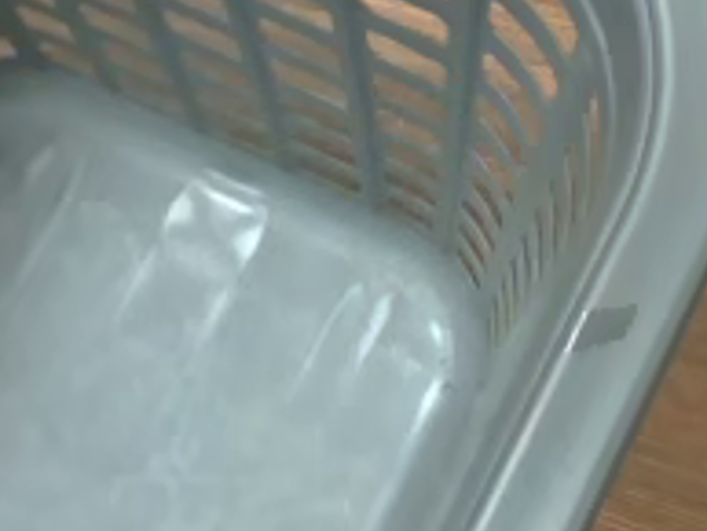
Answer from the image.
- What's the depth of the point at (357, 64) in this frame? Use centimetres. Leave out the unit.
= 32.8
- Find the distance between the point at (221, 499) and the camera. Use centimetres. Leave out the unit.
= 42.8
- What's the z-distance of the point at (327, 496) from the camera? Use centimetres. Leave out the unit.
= 42.4
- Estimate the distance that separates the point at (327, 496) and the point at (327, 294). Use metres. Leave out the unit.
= 0.072
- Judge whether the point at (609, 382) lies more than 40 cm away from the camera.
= nope
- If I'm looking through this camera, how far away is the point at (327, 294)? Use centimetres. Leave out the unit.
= 43.9
